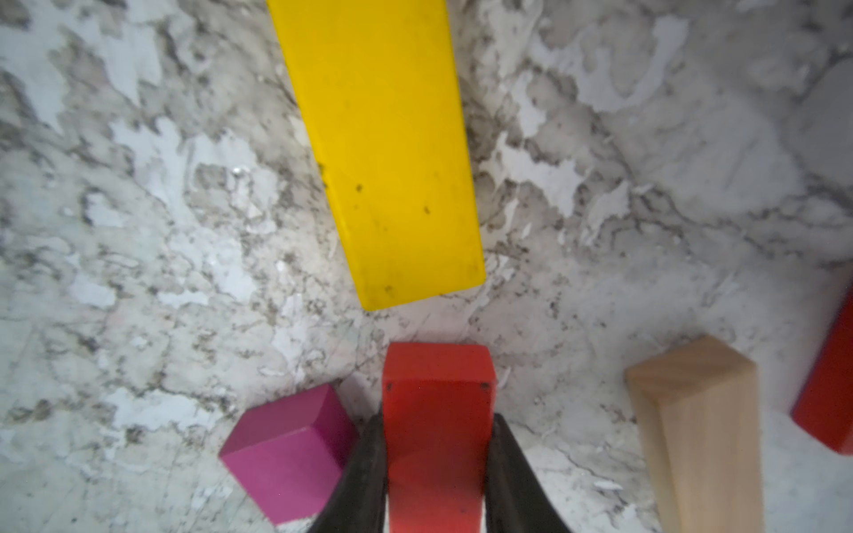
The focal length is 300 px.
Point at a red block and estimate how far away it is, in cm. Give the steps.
Pixel: (440, 380)
Endpoints: (385, 437), (489, 439)
Apparent span = sqrt((489 - 385)^2 + (439 - 437)^2) = 104 px
Physical span: about 2.8 cm
Distance = focal length * physical span / apparent span = 300 * 2.8 / 104 = 8.1 cm
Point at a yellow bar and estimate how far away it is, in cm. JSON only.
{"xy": [368, 52], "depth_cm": 5.3}
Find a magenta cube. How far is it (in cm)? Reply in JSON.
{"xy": [291, 439], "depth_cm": 8.0}
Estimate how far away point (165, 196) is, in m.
0.072
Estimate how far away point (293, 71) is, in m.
0.053
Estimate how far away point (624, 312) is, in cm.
9.1
